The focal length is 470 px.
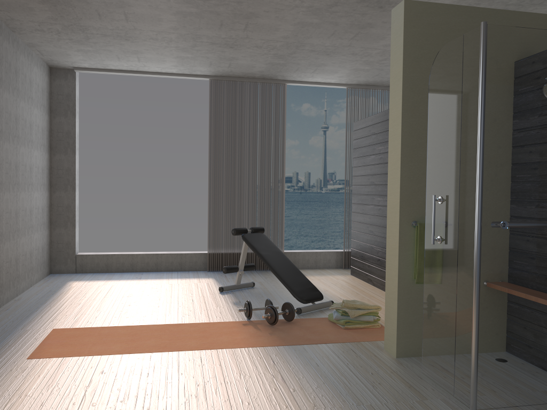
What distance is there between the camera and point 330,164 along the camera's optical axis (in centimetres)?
3629

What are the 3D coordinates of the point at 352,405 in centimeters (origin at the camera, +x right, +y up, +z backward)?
(44, -111, -260)

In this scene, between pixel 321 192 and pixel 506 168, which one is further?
pixel 321 192

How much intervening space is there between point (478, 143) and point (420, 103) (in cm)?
92

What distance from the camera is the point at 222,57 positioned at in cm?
569

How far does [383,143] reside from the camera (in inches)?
223

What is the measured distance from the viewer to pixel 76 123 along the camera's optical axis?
6.45m

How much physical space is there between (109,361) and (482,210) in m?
2.55

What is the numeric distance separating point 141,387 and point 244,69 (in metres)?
4.49

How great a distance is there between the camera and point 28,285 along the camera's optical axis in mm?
5455

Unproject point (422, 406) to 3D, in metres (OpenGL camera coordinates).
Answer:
(0.82, -1.11, -2.61)

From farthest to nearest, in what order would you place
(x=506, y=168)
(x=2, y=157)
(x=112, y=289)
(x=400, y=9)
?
1. (x=112, y=289)
2. (x=2, y=157)
3. (x=400, y=9)
4. (x=506, y=168)

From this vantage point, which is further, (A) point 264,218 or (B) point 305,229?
(B) point 305,229

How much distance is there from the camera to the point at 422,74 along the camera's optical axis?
3327mm

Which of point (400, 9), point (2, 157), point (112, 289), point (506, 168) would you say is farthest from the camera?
point (112, 289)

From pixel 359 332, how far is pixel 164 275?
3.30 meters

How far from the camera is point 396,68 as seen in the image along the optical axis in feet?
11.1

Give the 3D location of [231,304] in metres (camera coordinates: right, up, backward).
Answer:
(-0.43, -1.02, -4.88)

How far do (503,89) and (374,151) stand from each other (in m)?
3.42

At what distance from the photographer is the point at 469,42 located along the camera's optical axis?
8.49ft

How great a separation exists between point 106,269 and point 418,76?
497cm

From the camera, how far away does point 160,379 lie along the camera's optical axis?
2.92m

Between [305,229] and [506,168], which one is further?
[305,229]
